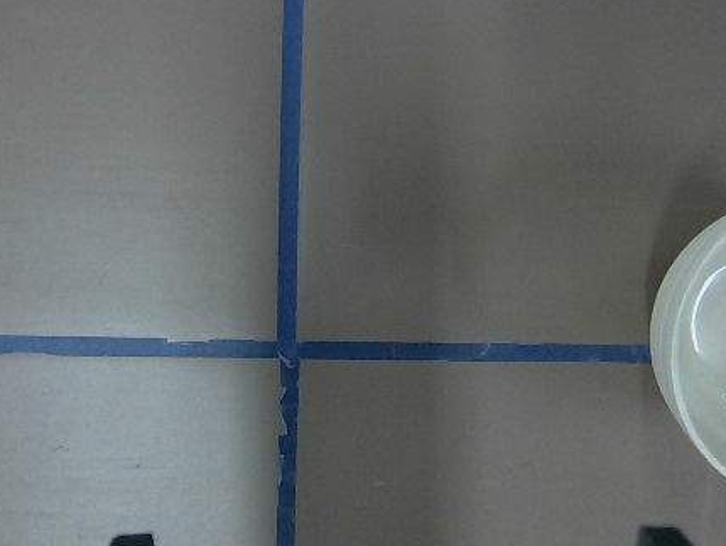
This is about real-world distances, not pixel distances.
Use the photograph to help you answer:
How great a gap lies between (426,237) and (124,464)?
199 millimetres

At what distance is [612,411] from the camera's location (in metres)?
0.436

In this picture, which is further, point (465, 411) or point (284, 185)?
point (465, 411)

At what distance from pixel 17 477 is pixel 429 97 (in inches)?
11.49

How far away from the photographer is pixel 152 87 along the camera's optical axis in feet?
1.262

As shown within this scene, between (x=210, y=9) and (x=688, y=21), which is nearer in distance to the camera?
(x=210, y=9)

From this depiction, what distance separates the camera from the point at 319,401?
417 mm

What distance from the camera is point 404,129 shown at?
1.316ft

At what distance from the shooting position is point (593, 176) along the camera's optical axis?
41.5cm

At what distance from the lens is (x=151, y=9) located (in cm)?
37.9

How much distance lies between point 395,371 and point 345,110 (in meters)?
0.139

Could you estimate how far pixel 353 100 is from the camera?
396mm

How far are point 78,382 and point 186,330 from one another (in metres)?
0.062

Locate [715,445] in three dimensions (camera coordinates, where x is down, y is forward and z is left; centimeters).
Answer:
(8.3, 38.7, -17.0)

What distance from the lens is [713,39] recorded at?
1.351ft

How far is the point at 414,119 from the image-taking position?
1.316ft

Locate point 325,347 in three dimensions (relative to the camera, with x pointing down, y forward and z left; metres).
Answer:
(0.039, 0.413, 0.020)

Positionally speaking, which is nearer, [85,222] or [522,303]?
[85,222]

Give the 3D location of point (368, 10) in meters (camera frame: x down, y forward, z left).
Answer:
(-0.131, 0.391, -0.003)

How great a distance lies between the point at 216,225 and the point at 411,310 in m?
0.111
